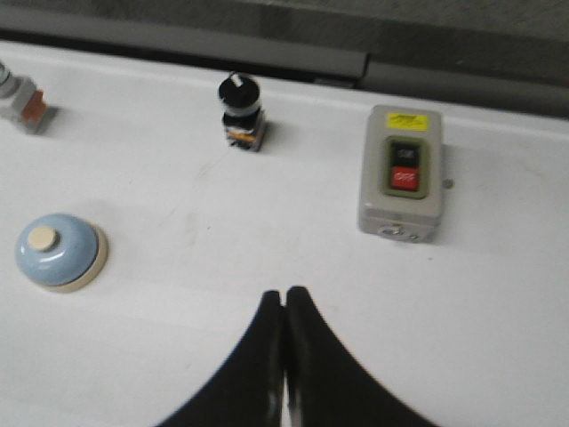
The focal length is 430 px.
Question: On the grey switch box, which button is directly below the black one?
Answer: The red button is directly below the black one.

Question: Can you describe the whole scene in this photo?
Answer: Several small switch-like and button-like items are spread out on a white surface, including a grey box with ON and OFF buttons, a black-topped knob and a round pale blue item. Another small grey and reddish item is cut off at the left edge. A dark, pointed gripper shape reaches in from the bottom, and a dark grey strip runs along the top.

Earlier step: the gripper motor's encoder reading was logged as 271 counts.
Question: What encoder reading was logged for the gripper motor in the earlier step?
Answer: The logged encoder reading was 271 counts.

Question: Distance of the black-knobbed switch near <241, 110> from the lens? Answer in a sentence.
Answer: The estimated depth of the black-knobbed switch near <241, 110> from the camera is 12.6 in.

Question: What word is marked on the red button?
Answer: The red button is marked with the word OFF.

